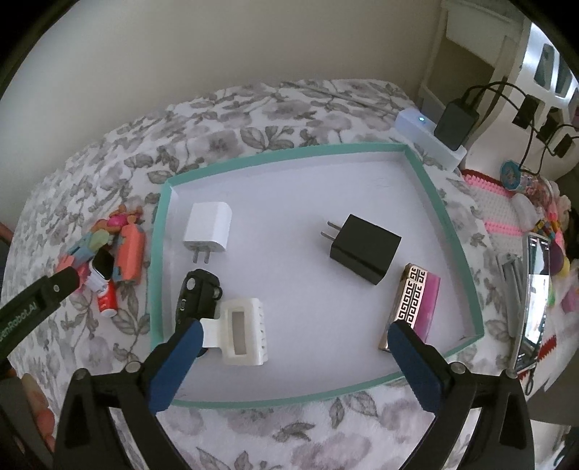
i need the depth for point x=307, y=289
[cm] 19 centimetres
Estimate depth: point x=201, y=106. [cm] 32 centimetres
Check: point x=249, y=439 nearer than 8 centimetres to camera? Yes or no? no
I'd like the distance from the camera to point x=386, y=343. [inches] 6 inches
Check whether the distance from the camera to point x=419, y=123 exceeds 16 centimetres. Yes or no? yes
